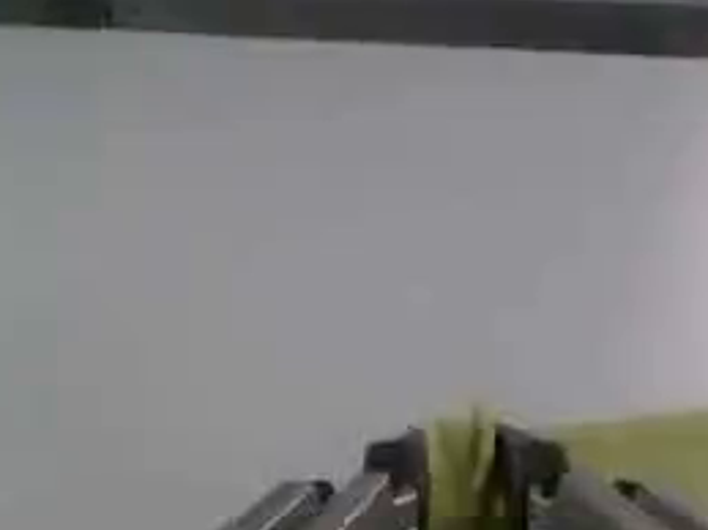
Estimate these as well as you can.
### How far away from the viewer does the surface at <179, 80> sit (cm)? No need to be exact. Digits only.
44

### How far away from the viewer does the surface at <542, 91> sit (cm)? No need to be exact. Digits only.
44

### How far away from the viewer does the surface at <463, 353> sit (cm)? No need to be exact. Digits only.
27

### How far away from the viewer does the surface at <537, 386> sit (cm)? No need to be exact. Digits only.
26

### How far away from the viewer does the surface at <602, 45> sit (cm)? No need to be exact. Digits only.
123

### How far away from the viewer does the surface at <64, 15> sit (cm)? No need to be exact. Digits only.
117

